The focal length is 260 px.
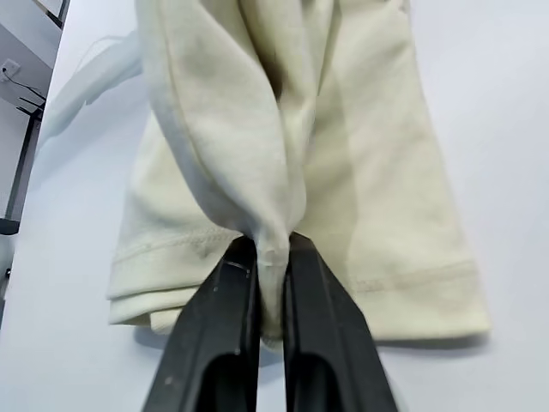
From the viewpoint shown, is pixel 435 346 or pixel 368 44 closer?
pixel 435 346

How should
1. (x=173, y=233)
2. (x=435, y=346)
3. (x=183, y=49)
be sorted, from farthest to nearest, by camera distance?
1. (x=173, y=233)
2. (x=435, y=346)
3. (x=183, y=49)

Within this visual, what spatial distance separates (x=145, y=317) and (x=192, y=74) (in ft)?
0.38

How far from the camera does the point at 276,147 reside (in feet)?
0.24

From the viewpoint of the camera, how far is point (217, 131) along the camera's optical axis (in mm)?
66

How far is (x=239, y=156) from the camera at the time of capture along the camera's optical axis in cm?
6.7

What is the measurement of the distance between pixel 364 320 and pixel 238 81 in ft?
0.23

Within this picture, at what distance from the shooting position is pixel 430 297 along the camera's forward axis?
0.09 metres

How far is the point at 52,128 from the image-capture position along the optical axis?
280 millimetres

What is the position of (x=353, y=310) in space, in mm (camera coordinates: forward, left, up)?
(62, -19, -21)

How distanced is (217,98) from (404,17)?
115 mm

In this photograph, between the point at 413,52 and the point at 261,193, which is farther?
the point at 413,52

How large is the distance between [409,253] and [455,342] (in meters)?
0.03

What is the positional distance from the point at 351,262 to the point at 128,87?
0.25m

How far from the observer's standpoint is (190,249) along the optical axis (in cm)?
11.5

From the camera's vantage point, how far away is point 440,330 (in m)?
0.09

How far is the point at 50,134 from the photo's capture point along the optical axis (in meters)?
0.28

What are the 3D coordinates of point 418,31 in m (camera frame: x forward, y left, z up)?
(0.125, -0.069, 0.091)

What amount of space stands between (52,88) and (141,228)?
0.33 metres

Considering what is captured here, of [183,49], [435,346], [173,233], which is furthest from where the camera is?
[173,233]

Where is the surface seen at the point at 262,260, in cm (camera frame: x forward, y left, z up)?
(6.9, 0.3, -1.1)

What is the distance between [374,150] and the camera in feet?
0.36
